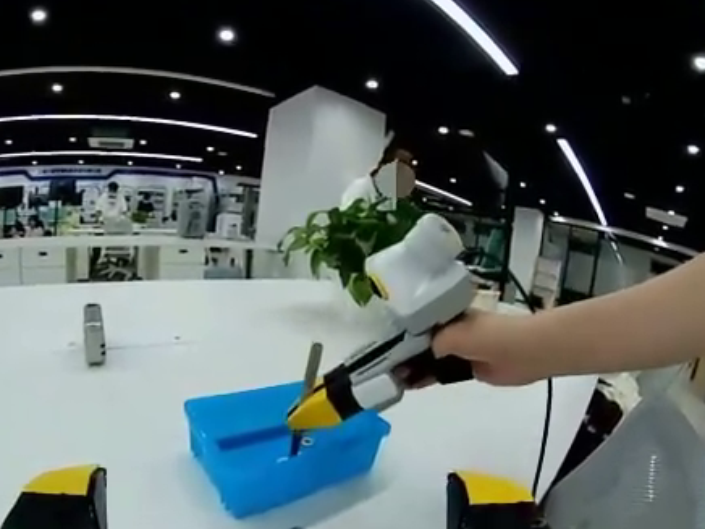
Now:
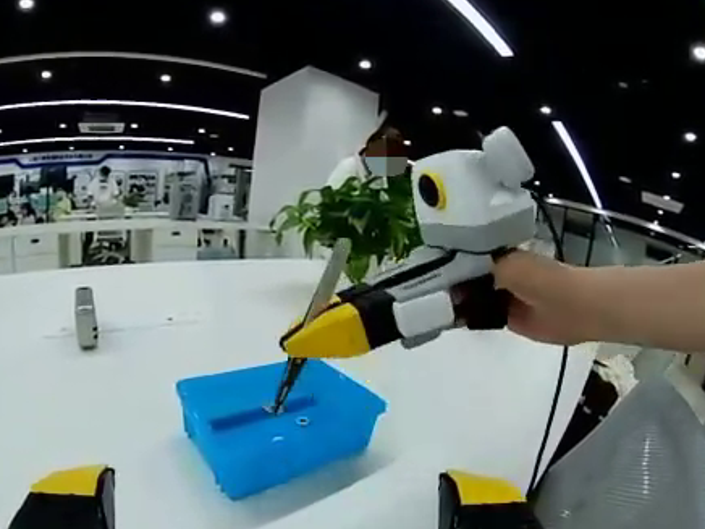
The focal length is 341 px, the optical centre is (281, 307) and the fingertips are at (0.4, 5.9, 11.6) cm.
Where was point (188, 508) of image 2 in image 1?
[193, 524]
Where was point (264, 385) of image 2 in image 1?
[271, 406]
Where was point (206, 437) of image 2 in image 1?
[212, 456]
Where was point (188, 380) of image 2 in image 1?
[196, 400]
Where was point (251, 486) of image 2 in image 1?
[256, 505]
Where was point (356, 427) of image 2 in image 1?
[360, 450]
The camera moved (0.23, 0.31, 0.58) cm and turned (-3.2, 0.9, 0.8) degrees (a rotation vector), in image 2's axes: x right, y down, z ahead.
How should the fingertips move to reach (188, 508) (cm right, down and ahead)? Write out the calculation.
Same point in image 1: (193, 524)
Lens distortion: too large to triangulate
Estimated depth: about 22.1 cm
Right of the camera: about -7.1 cm
Down from the camera: about 15.3 cm
Offset = (right, down, depth) - fingertips = (-7.1, 15.3, 22.1) - (0.4, 5.9, 11.6) = (-7.5, 9.4, 10.5) cm
Between the fingers? no
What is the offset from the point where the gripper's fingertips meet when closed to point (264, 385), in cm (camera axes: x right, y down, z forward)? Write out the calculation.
Same point in image 1: (271, 406)
Lens distortion: small
Corrected for the turn = (271, 406) rotated by (3.2, -0.9, -0.8) degrees = (267, 386)
Disparity in x = 267 - 264 = 3 px, too small to triangulate
Estimated depth: about 35.1 cm
Right of the camera: about -1.8 cm
Down from the camera: about 8.2 cm
Offset = (right, down, depth) - fingertips = (-1.8, 8.2, 35.1) - (0.4, 5.9, 11.6) = (-2.2, 2.3, 23.5) cm
Between the fingers? no
